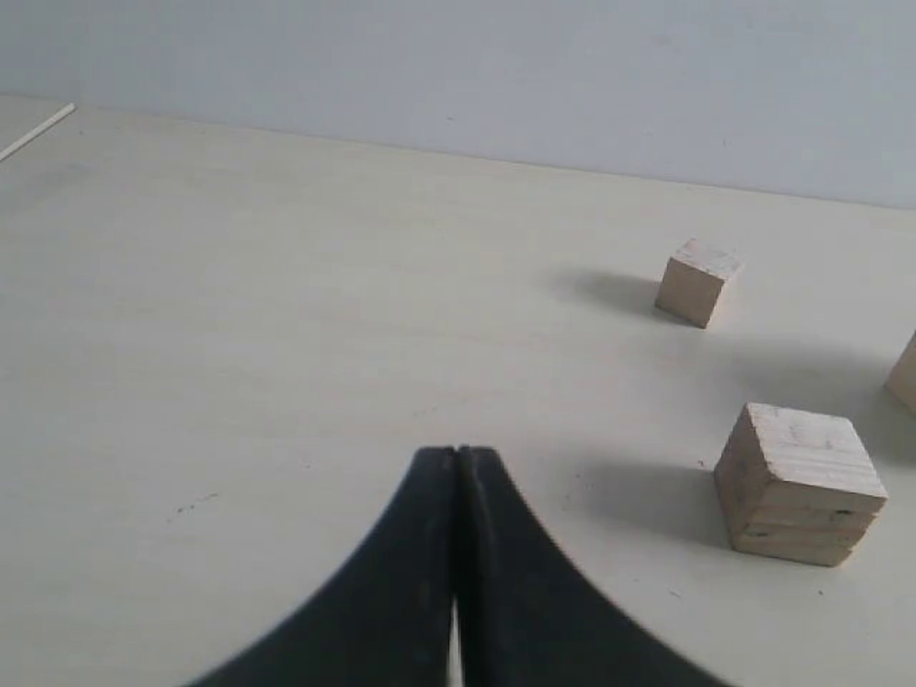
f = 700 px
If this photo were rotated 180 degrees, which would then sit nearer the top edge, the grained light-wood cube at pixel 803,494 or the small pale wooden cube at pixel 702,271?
the grained light-wood cube

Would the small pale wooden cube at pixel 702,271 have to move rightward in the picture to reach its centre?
no

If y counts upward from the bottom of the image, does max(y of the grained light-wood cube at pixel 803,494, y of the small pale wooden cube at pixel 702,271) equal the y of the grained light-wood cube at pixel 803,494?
no

